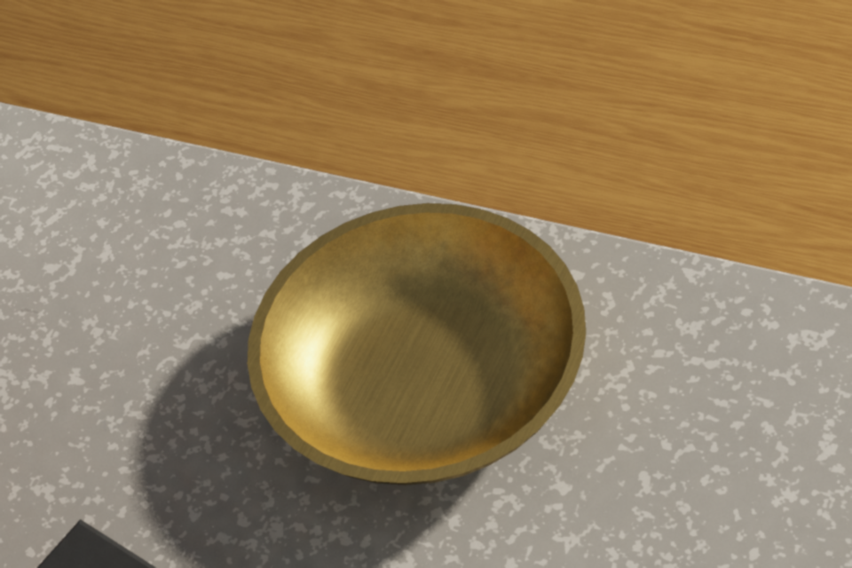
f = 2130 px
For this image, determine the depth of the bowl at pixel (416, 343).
It's roughly 50.9 centimeters from the lens.

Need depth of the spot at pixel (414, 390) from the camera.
The spot at pixel (414, 390) sits about 50.1 centimeters away.

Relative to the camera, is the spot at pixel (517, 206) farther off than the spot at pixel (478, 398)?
yep

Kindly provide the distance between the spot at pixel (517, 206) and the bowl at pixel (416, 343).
Around 107.7 centimeters.

